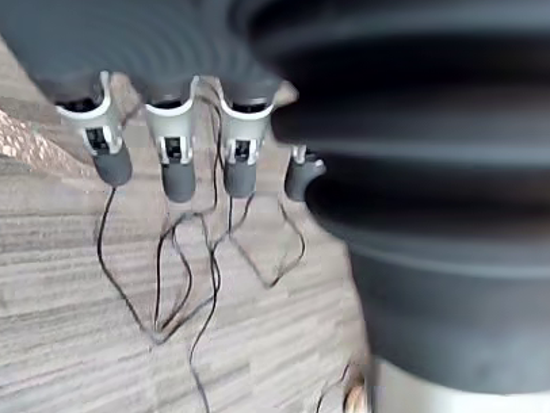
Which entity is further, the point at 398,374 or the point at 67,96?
the point at 398,374

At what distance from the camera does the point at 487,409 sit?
0.459 ft

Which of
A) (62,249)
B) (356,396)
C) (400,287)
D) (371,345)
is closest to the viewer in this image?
(400,287)

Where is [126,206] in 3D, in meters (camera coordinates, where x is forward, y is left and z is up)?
(0.716, 0.269, 0.000)

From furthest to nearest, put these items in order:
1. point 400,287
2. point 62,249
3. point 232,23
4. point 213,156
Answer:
point 213,156 > point 62,249 > point 400,287 > point 232,23

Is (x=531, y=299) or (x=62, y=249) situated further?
(x=62, y=249)

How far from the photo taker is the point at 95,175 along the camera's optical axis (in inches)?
26.37

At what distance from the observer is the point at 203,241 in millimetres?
863

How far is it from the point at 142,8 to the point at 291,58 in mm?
26

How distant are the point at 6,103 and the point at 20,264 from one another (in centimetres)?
23.4

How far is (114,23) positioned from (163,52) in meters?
0.01

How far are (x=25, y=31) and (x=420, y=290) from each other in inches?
3.60

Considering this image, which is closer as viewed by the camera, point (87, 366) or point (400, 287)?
point (400, 287)

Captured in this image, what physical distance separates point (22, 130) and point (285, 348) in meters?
0.81

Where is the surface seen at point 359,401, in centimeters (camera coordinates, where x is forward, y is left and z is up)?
(127.1, -26.3, -61.3)

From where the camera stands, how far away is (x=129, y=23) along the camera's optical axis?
0.237 feet

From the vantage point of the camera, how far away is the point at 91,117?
0.12m

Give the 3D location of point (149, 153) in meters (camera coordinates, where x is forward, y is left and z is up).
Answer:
(0.770, 0.241, 0.100)

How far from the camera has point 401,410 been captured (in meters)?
0.15

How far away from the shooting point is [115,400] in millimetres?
652

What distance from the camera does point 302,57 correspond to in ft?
0.22

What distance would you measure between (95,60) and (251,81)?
0.03m

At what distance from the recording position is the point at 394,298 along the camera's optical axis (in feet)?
0.32
